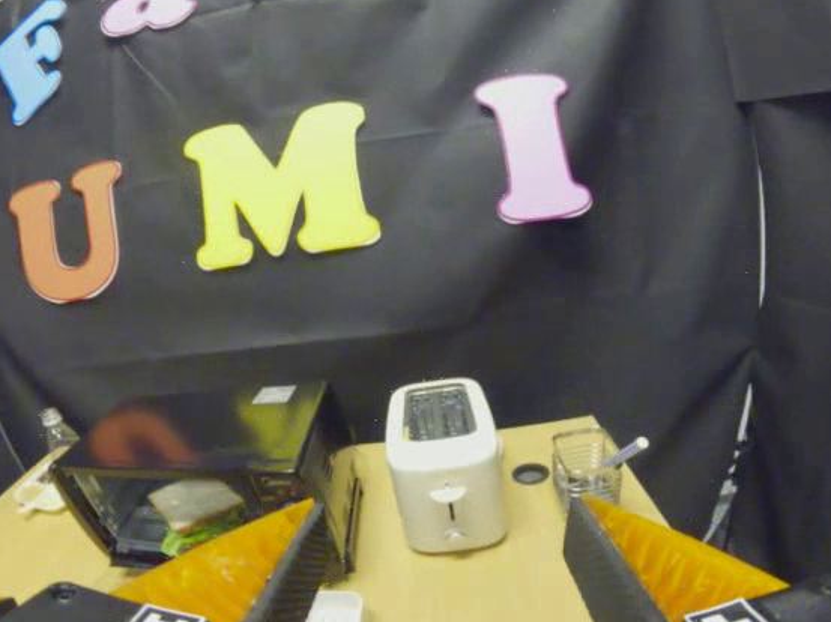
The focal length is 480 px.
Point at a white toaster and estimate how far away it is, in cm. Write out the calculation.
Location: (444, 442)
Edges: (391, 471), (500, 460)
Span in the image = √((500 - 391)² + (471 - 460)²) = 110 px
Actual span ≈ 11.5 cm
Depth = focal length · actual span / span in the image = 480 · 11.5 / 110 = 50.2 cm
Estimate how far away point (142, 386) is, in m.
0.882
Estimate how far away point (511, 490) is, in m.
0.613
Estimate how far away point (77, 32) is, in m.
0.697
